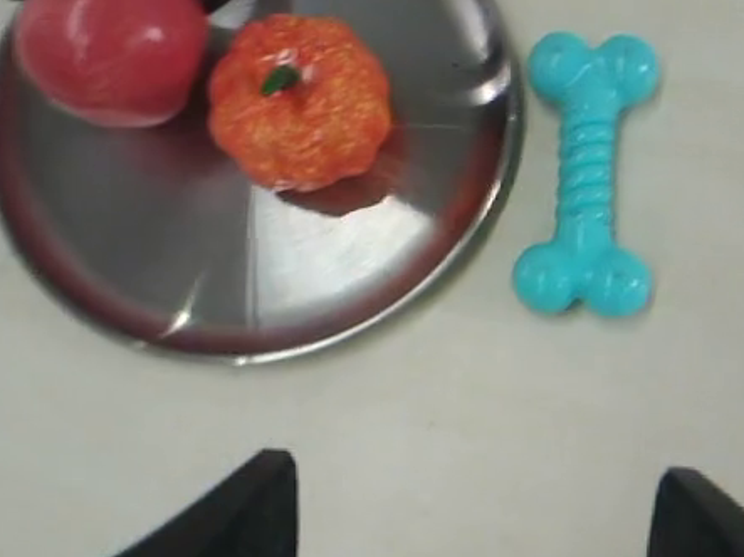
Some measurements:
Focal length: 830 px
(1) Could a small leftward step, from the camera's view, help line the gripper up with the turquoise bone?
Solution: No.
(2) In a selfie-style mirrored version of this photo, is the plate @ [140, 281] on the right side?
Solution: Yes.
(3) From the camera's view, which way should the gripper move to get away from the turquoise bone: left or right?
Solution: Left.
